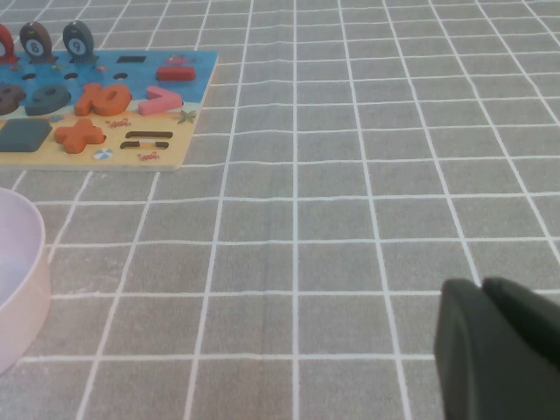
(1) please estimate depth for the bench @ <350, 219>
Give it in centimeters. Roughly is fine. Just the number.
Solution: 33
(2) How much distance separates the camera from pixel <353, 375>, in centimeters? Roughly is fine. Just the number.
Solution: 25
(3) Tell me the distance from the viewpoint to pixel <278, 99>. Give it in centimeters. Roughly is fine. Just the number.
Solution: 45
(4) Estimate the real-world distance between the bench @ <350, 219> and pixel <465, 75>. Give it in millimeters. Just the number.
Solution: 207
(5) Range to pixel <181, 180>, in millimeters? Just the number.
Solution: 369
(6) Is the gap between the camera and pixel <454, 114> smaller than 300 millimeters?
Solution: no
